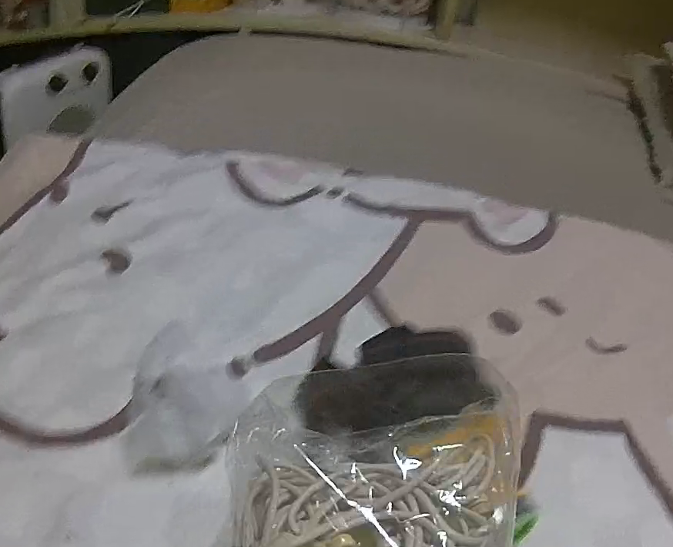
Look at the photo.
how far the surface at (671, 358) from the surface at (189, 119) roughly 541 millimetres
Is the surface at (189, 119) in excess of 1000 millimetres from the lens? no
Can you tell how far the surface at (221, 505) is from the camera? roughly 261 millimetres
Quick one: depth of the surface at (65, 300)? roughly 357 millimetres
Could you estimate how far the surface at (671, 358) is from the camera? roughly 393 millimetres
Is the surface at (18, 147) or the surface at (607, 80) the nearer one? the surface at (18, 147)
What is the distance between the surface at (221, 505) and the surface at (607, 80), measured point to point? roughly 1046 millimetres
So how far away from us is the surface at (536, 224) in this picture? roughly 496 millimetres
